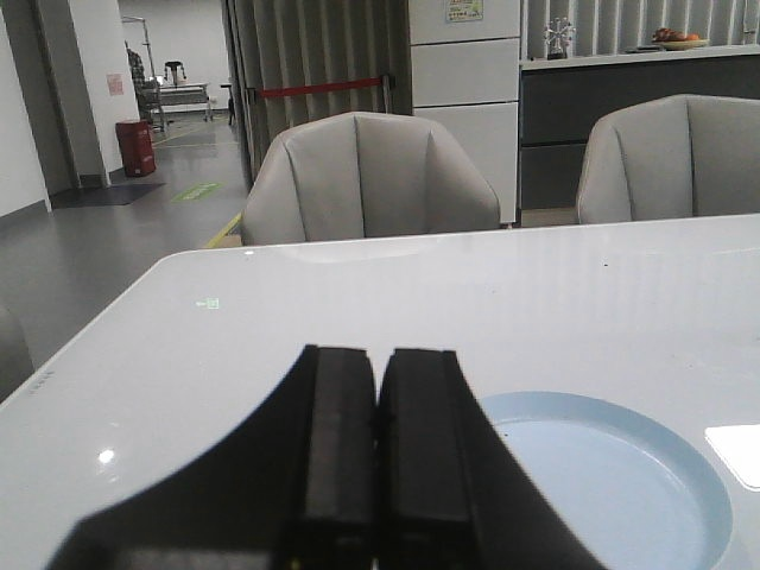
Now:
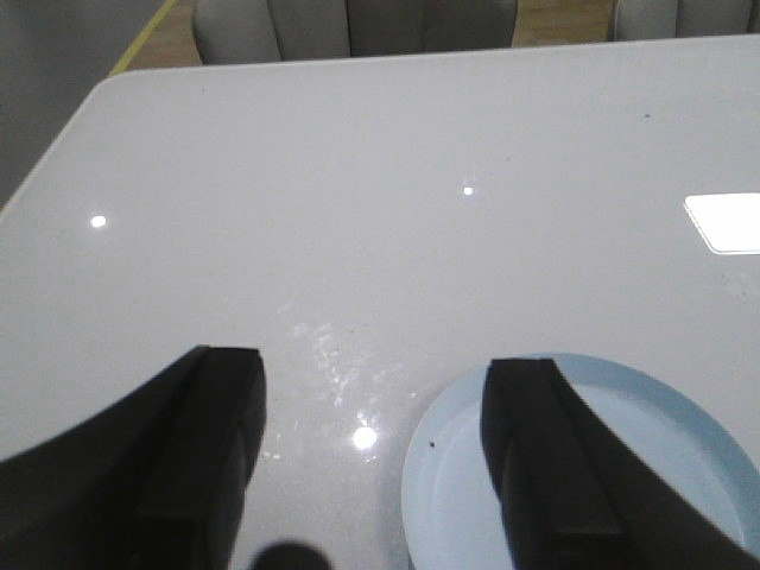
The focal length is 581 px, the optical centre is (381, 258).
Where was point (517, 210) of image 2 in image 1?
[500, 319]
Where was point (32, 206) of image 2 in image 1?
[101, 329]
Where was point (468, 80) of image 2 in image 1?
[459, 248]
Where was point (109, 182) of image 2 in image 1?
[165, 314]
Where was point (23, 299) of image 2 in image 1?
[89, 383]
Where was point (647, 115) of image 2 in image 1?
[606, 263]
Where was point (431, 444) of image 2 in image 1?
hidden
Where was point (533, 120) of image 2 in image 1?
[513, 268]
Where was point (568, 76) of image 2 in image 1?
[540, 244]
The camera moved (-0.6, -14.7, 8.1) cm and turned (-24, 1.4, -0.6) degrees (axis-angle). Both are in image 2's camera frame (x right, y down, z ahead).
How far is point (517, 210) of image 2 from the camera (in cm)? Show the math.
Match in image 1: (500, 319)
Lens distortion: small
Without the rotation = (500, 319) rotated by (24, -1.4, 0.6) degrees = (491, 71)
Parallax in y = 71 - 210 = -139 px
Pixels from centre = 71 - 258 = -187 px
Depth = (focal length · move down - pixels from centre · move ahead) / parallax = (581 · (-14.7) - (-187) · 8.1) / (-139) = (-8540.7 - (-1514.7)) / (-139) = -7026 / (-139) = 50.5 cm
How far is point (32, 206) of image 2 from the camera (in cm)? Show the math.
Match in image 1: (101, 329)
Lens distortion: small
Without the rotation = (101, 329) rotated by (24, -1.4, 0.6) degrees = (72, 76)
Parallax in y = 76 - 206 = -130 px
Pixels from centre = 76 - 258 = -182 px
Depth = (focal length · move down - pixels from centre · move ahead) / parallax = (581 · (-14.7) - (-182) · 8.1) / (-130) = (-8540.7 - (-1474.2)) / (-130) = -7066.5 / (-130) = 54.4 cm
